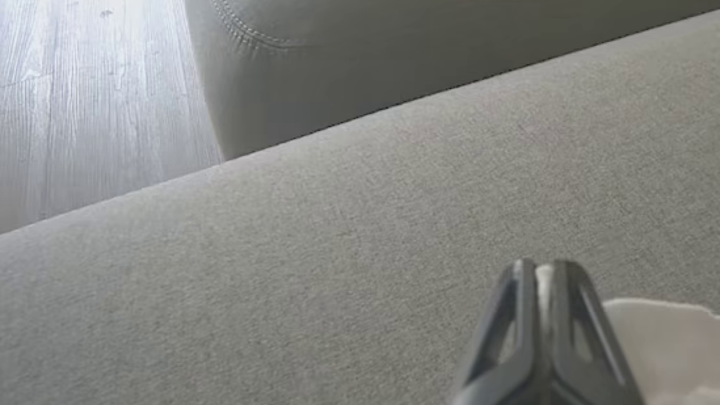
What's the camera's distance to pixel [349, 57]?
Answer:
0.435 meters.
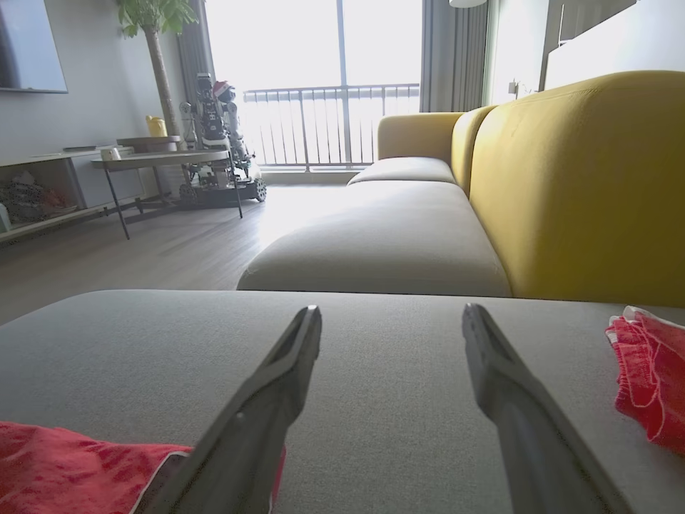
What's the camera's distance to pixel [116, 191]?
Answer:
2.563 meters.
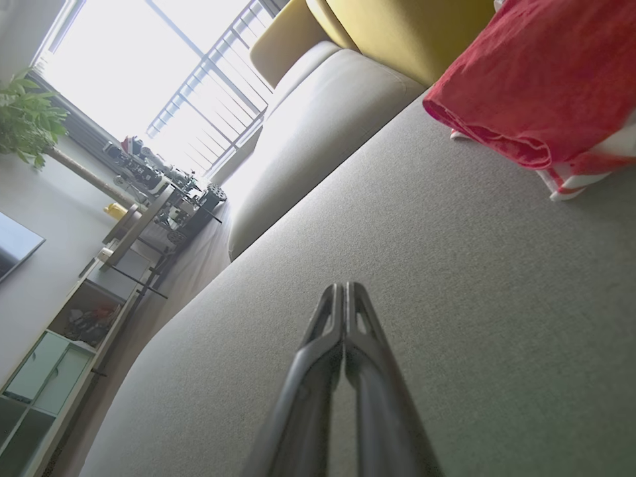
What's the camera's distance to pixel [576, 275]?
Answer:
0.150 meters.
